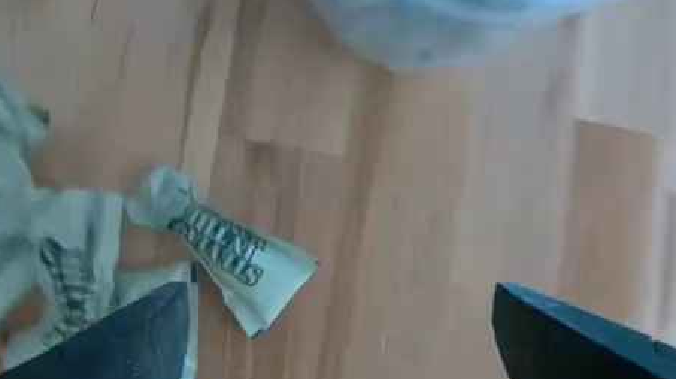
Question: how far is the pale green paper sachet at [258, 267] in front of gripper along the direction its pointing
Options: 0.021 m | 0.042 m | 0.086 m | 0.173 m
Answer: 0.042 m

Question: How big is the sideways gap from the hand to the pale green paper sachet at [258, 267], and which way?
Options: right 0.024 m | left 0.024 m
Answer: left 0.024 m

